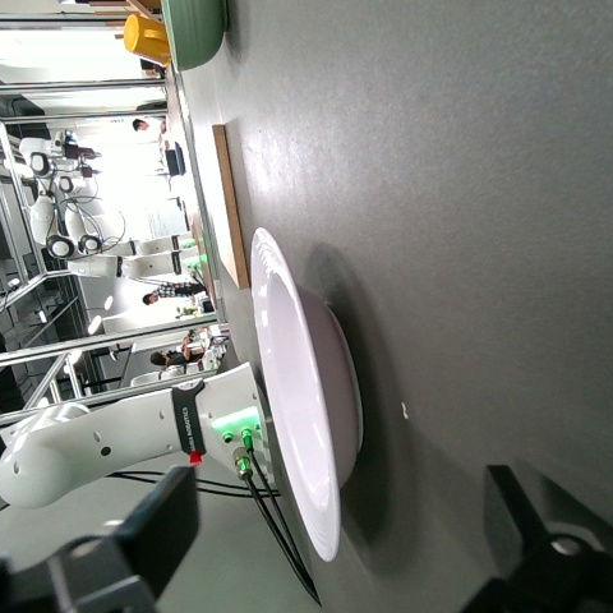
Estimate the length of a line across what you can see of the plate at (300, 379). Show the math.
Actual size ≈ 13.6 cm
Opposite edges: (288, 266), (339, 532)
Size in the image = √((339 − 288)² + (532 − 266)²) = 271 px
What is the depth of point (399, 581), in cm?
28.9
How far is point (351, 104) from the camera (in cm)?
22.4
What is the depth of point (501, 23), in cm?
12.3
